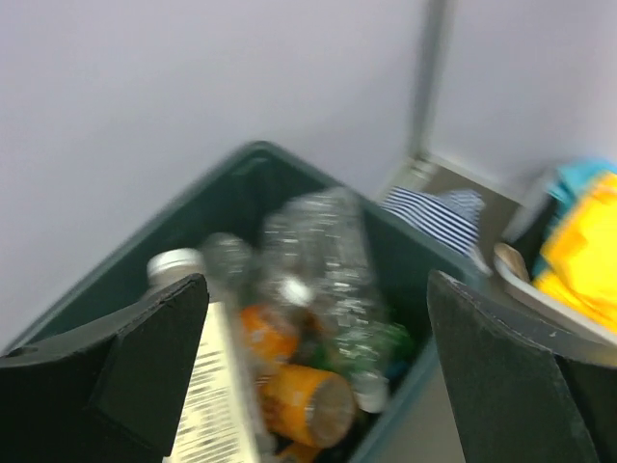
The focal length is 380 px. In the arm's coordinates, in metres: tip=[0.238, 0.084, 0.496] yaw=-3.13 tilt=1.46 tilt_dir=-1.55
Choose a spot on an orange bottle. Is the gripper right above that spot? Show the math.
Orange bottle: pixel (299, 400)
Where the gripper would land: (339, 392)
Offset right in the picture ≈ -0.035 m
Offset up in the picture ≈ -0.009 m
Picture right, in the arm's axes = (cos(yaw), sin(yaw)) = (cos(-3.13), sin(-3.13)) = (-1.000, -0.012)
Picture up, in the arm's axes = (-sin(yaw), cos(yaw)) = (0.012, -1.000)
Move = offset right · picture right + offset up · picture up = -0.035 · (-1.000, -0.012) + (-0.009) · (0.012, -1.000) = (0.035, 0.009) m
New position = tip + move = (0.238, 0.084) + (0.035, 0.009) = (0.273, 0.093) m
Length of the move = √(0.035² + 0.009²) = 0.036 m
Lined up (within 0.02 m)? 0.036 ≥ 0.02, so no
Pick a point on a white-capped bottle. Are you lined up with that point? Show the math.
White-capped bottle: pixel (175, 262)
Where the gripper would land: (339, 392)
Offset right in the picture ≈ -0.135 m
Offset up in the picture ≈ 0.090 m
Picture right, in the arm's axes = (cos(yaw), sin(yaw)) = (cos(-3.13), sin(-3.13)) = (-1.000, -0.012)
Picture up, in the arm's axes = (-sin(yaw), cos(yaw)) = (0.012, -1.000)
Move = offset right · picture right + offset up · picture up = -0.135 · (-1.000, -0.012) + 0.090 · (0.012, -1.000) = (0.136, -0.088) m
New position = tip + move = (0.238, 0.084) + (0.136, -0.088) = (0.374, -0.004) m
Length of the move = √(0.136² + (-0.088)²) = 0.162 m
Lined up (within 0.02 m)? 0.162 ≥ 0.02, so no
